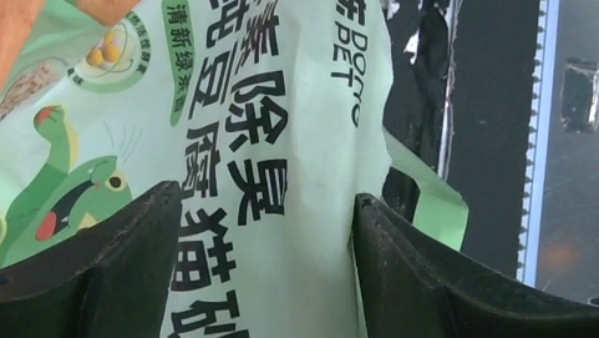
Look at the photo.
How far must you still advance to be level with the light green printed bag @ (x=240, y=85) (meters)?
Something like 0.032 meters.

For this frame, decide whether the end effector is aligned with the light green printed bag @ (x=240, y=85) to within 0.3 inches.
no

